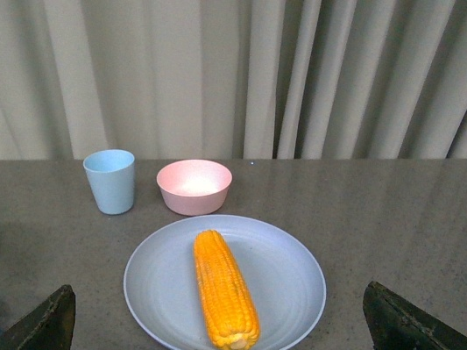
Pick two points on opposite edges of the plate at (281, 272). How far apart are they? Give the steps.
Physical span ≈ 21.4 cm
Edges: (123, 289), (325, 289)
Apparent span = 325 - 123 = 202 px
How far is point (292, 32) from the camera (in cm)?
58.3
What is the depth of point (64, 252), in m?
0.471
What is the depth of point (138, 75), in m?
0.652
